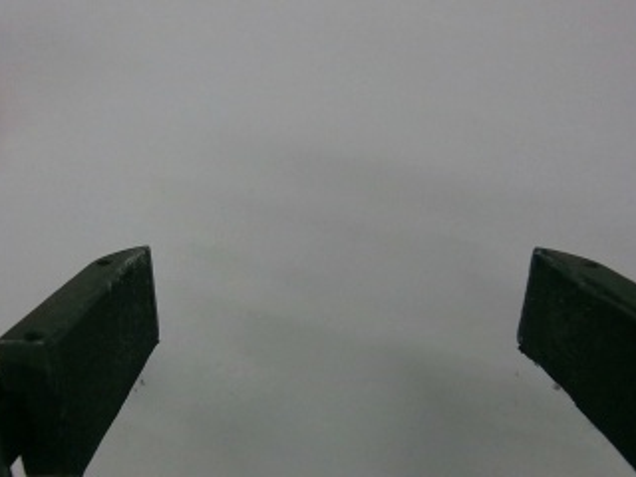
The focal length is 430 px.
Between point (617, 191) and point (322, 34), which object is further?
point (322, 34)

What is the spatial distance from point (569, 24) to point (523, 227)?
0.474 ft

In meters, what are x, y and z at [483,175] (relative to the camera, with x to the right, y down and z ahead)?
(0.062, -0.023, 0.164)

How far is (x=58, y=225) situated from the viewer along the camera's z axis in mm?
139

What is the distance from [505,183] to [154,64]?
156mm

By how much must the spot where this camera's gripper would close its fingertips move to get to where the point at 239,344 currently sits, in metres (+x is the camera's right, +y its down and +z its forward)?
(-0.026, 0.024, 0.009)

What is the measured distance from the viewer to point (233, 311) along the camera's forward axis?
4.99 inches

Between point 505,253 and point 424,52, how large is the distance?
112mm

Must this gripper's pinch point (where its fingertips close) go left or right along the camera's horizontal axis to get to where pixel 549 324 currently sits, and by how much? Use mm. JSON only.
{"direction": "right", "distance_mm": 41}

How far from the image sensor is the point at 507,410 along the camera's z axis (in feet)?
0.38

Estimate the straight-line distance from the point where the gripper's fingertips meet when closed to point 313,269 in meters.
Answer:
0.03

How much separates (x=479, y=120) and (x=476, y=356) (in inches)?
4.05

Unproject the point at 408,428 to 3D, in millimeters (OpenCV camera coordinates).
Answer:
(23, 49, 113)

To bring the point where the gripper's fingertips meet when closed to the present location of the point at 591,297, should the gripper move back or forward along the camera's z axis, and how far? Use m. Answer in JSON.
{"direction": "back", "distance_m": 0.038}

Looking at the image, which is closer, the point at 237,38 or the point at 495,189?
the point at 495,189

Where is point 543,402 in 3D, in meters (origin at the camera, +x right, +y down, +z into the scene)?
(0.061, 0.044, 0.119)

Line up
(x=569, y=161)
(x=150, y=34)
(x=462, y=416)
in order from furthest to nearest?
(x=150, y=34)
(x=569, y=161)
(x=462, y=416)

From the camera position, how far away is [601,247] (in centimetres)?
14.9

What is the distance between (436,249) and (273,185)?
0.06 metres

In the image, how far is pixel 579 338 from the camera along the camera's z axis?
0.08 m

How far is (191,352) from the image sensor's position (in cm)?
11.9

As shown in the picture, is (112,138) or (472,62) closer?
(112,138)

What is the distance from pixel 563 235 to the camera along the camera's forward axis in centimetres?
15.1

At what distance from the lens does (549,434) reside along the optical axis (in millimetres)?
115

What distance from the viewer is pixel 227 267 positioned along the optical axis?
0.14 m

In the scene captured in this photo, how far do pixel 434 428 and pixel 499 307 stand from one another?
0.143 ft

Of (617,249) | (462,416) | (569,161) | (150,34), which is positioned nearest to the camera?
(462,416)
